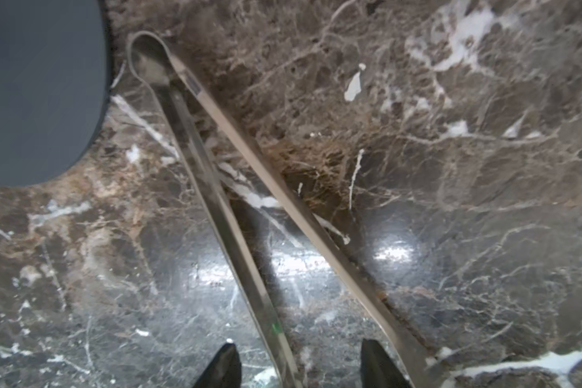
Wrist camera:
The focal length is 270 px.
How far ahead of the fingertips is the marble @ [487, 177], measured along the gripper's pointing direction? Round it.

5 cm

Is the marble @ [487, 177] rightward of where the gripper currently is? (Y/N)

Y

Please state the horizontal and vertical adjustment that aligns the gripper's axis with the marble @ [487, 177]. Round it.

right: 8 cm, up: 4 cm

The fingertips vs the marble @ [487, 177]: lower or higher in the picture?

lower

